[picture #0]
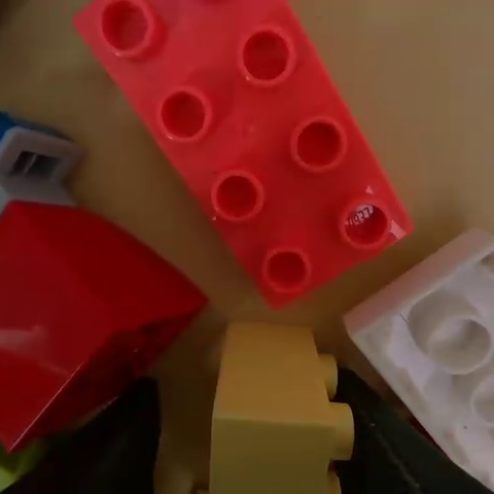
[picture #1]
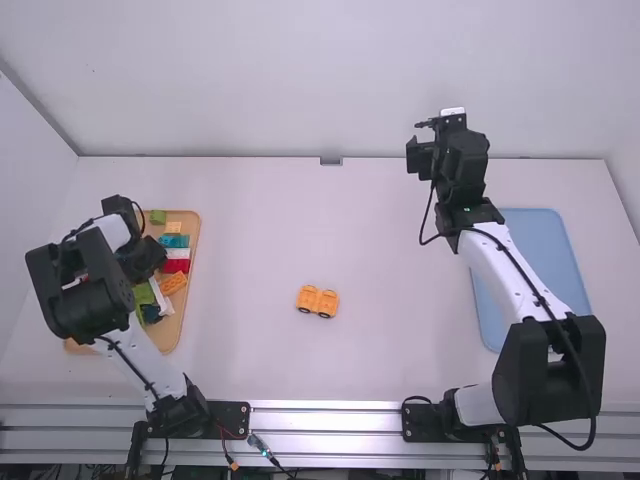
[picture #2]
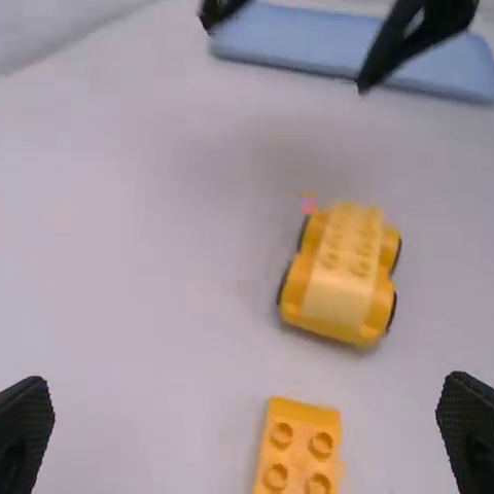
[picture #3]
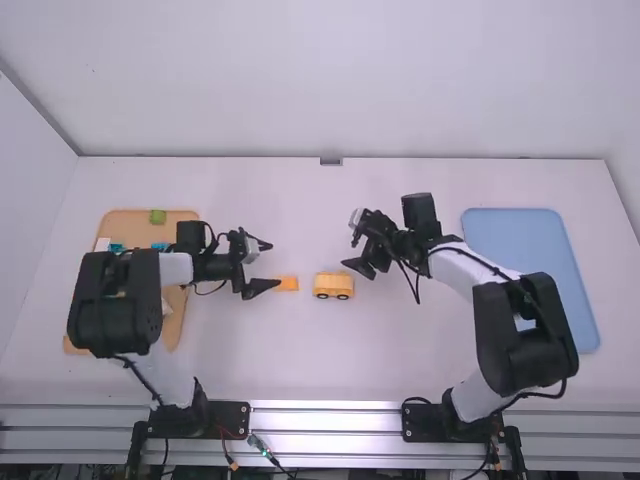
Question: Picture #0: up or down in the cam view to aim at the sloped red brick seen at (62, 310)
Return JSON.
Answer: {"value": "up"}

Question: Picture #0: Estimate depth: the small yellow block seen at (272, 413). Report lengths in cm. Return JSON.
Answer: {"value_cm": 6.4}

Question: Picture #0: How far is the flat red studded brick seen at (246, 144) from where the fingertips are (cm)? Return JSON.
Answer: {"value_cm": 5.8}

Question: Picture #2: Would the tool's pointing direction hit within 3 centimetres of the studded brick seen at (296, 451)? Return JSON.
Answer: {"value": false}

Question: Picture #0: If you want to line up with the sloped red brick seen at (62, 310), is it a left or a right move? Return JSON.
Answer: {"value": "left"}

